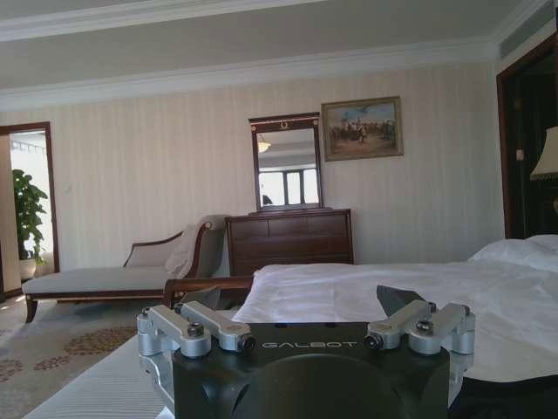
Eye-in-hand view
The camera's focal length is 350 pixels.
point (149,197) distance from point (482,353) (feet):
12
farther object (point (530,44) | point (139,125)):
point (139,125)
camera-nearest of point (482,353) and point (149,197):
point (482,353)
